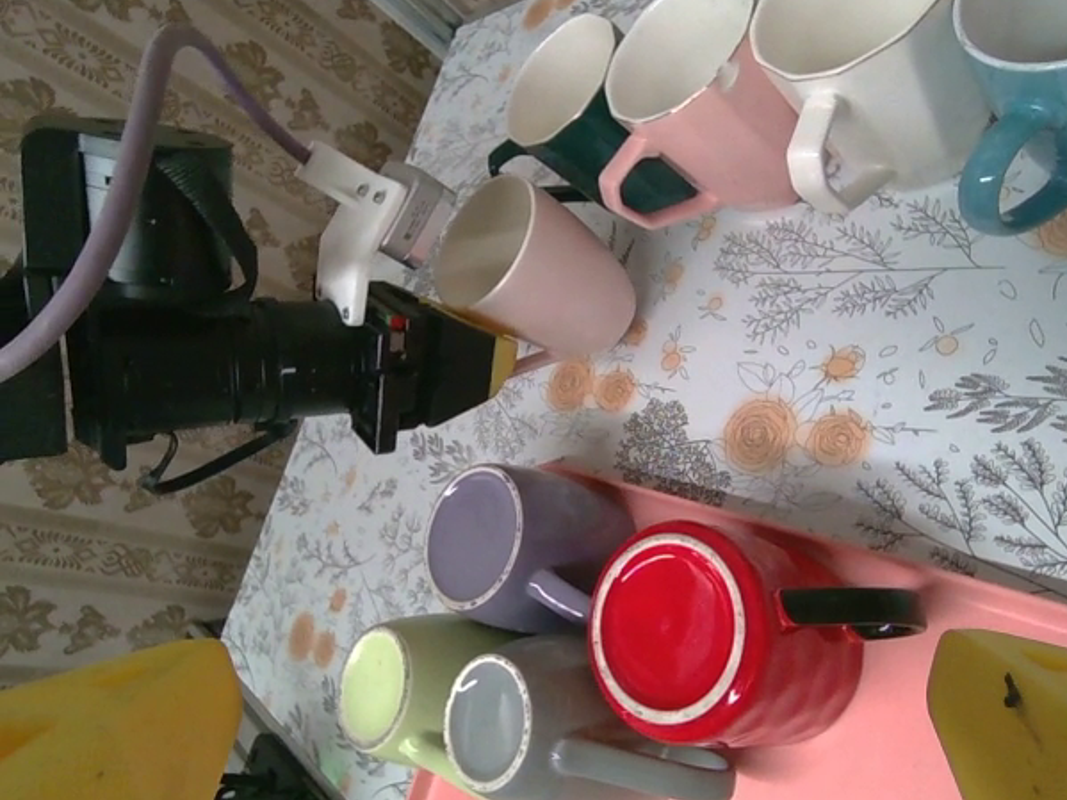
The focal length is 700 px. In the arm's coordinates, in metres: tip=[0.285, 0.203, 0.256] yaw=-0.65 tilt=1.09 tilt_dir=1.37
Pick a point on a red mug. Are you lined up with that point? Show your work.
Red mug: pixel (725, 640)
Going straight down, the gripper lands at: (998, 725)
Offset right in the image ≈ -0.062 m
Offset up in the image ≈ 0.028 m
Image right, in the arm's axes = (cos(yaw), sin(yaw)) = (cos(-0.65), sin(-0.65)) = (0.796, -0.605)
Image up, in the arm's axes = (-sin(yaw), cos(yaw)) = (0.605, 0.796)
Move = offset right × image right + offset up × image up = -0.062 × (0.796, -0.605) + 0.028 × (0.605, 0.796) = (-0.032, 0.060) m
Target = tip + move = (0.285, 0.203) + (-0.032, 0.060) = (0.253, 0.263) m
Distance to move = √((-0.032)² + 0.060²) = 0.068 m
Lined up (within 0.02 m)? 0.068 ≥ 0.02, so no
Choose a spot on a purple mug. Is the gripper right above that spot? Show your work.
Purple mug: pixel (524, 538)
Going straight down, the gripper lands at: (998, 725)
Offset right in the image ≈ -0.160 m
Offset up in the image ≈ 0.085 m
Image right, in the arm's axes = (cos(yaw), sin(yaw)) = (cos(-0.65), sin(-0.65)) = (0.796, -0.605)
Image up, in the arm's axes = (-sin(yaw), cos(yaw)) = (0.605, 0.796)
Move = offset right × image right + offset up × image up = -0.160 × (0.796, -0.605) + 0.085 × (0.605, 0.796) = (-0.076, 0.164) m
Target = tip + move = (0.285, 0.203) + (-0.076, 0.164) = (0.209, 0.367) m
Distance to move = √((-0.076)² + 0.164²) = 0.181 m
Lined up (within 0.02 m)? 0.181 ≥ 0.02, so no
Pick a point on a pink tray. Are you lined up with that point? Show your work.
Pink tray: pixel (873, 774)
Going straight down, the gripper lands at: (998, 725)
Offset right in the image ≈ -0.049 m
Offset up in the image ≈ -0.016 m
Image right, in the arm's axes = (cos(yaw), sin(yaw)) = (cos(-0.65), sin(-0.65)) = (0.796, -0.605)
Image up, in the arm's axes = (-sin(yaw), cos(yaw)) = (0.605, 0.796)
Move = offset right × image right + offset up × image up = -0.049 × (0.796, -0.605) + (-0.016) × (0.605, 0.796) = (-0.049, 0.017) m
Target = tip + move = (0.285, 0.203) + (-0.049, 0.017) = (0.236, 0.220) m
Distance to move = √((-0.049)² + 0.017²) = 0.052 m
Lined up (within 0.02 m)? 0.052 ≥ 0.02, so no
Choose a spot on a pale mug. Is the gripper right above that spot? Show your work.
Pale mug: pixel (679, 118)
Going straight down, the gripper lands at: (998, 725)
Offset right in the image ≈ -0.042 m
Offset up in the image ≈ 0.256 m
Image right, in the arm's axes = (cos(yaw), sin(yaw)) = (cos(-0.65), sin(-0.65)) = (0.796, -0.605)
Image up, in the arm's axes = (-sin(yaw), cos(yaw)) = (0.605, 0.796)
Move = offset right × image right + offset up × image up = -0.042 × (0.796, -0.605) + 0.256 × (0.605, 0.796) = (0.121, 0.229) m
Target = tip + move = (0.285, 0.203) + (0.121, 0.229) = (0.406, 0.432) m
Distance to move = √(0.121² + 0.229²) = 0.259 m
Lined up (within 0.02 m)? 0.259 ≥ 0.02, so no
